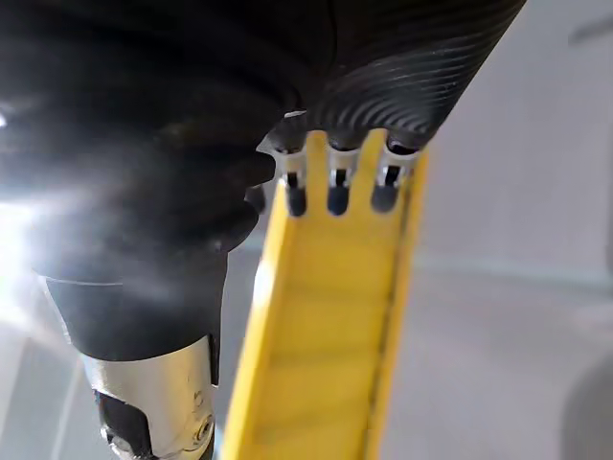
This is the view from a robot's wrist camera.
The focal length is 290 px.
### Camera-to-spot at pixel (120, 260) range?
a: 2.2 inches
b: 4.5 inches
a

### What is the depth value of the spot at pixel (407, 74)?
a: 1.4 inches
b: 0.8 inches
c: 2.6 inches
c

### Which is nearest the camera out of the spot at pixel (325, 27) and the spot at pixel (299, 118)?
a: the spot at pixel (299, 118)
b: the spot at pixel (325, 27)
b

### Need depth of the spot at pixel (414, 73) from the camera.
a: 4.5 inches
b: 1.5 inches
c: 7.7 inches
d: 2.6 inches
d

### distance the spot at pixel (299, 118) and the spot at pixel (84, 64)
a: 1.4 inches
b: 0.6 inches
c: 0.9 inches
d: 2.2 inches
d

### Let me know how far beyond the spot at pixel (84, 64) the spot at pixel (155, 429) sits along the viewing direction.
a: 0.3 inches
b: 0.6 inches
c: 1.2 inches
d: 0.2 inches
c

